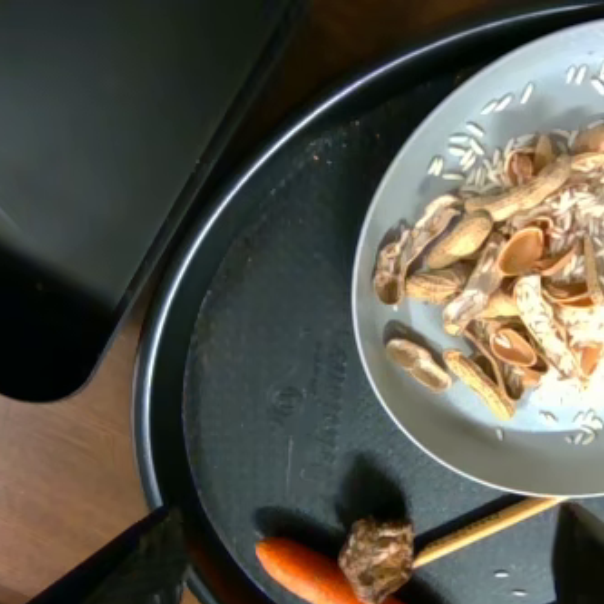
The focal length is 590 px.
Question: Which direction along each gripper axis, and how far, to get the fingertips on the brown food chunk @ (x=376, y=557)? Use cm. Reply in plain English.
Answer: In the end effector's own frame, reaching the brown food chunk @ (x=376, y=557) takes a move of 0.2 centimetres right, 14.2 centimetres down and 12.6 centimetres forward.

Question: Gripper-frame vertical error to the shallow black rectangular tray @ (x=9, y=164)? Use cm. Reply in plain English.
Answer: The up/down move of the end effector in its own frame that lines it up with the shallow black rectangular tray @ (x=9, y=164) is 3.1 centimetres up.

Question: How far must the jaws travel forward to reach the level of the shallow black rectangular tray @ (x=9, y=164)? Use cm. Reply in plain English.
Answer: Along the tool axis, the shallow black rectangular tray @ (x=9, y=164) sits beyond the tool tip by 15.0 centimetres.

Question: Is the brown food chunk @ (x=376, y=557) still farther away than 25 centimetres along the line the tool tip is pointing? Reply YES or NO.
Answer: NO

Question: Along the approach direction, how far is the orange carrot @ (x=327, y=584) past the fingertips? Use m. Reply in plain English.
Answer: The forward offset of the orange carrot @ (x=327, y=584) from the gripper's fingertips along the approach axis is 0.124 metres.

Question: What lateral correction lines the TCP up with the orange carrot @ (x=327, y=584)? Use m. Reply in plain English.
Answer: The TCP must translate sideways to align with the orange carrot @ (x=327, y=584), by 0.021 metres left.

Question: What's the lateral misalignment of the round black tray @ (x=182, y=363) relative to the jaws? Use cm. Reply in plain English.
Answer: The lateral shift required before the jaws line up with the round black tray @ (x=182, y=363) is 8.0 centimetres left.

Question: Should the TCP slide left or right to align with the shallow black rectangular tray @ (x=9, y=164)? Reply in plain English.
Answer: Relative to the gripper, the shallow black rectangular tray @ (x=9, y=164) is on the left.

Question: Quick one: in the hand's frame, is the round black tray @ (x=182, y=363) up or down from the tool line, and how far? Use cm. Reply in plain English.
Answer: For the arm to point straight at the round black tray @ (x=182, y=363), its up/down shift in the tool frame is 5.0 centimetres down.

